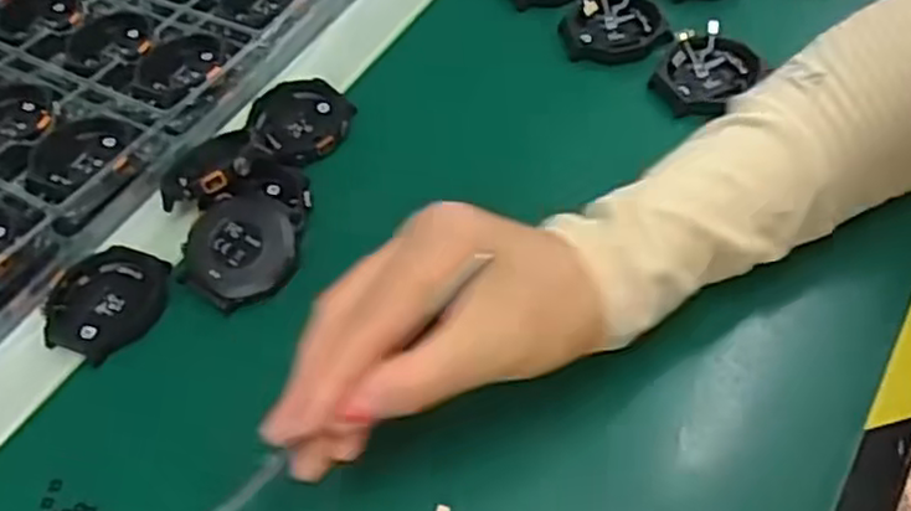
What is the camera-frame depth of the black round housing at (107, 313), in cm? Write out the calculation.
Edges: (43, 306), (166, 305)
Actual span across the line of sight ≈ 5.4 cm
Span in the image = sqrt((166 - 43)^2 + (306 - 305)^2) = 123 px
Focal length ≈ 820 px
Depth = focal length * actual span / span in the image = 820 * 5.4 / 123 = 36.0 cm
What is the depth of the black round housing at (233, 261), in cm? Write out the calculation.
Edges: (182, 254), (299, 254)
Actual span across the line of sight ≈ 5.1 cm
Span in the image = 299 - 182 = 117 px
Depth = focal length * actual span / span in the image = 820 * 5.1 / 117 = 35.7 cm
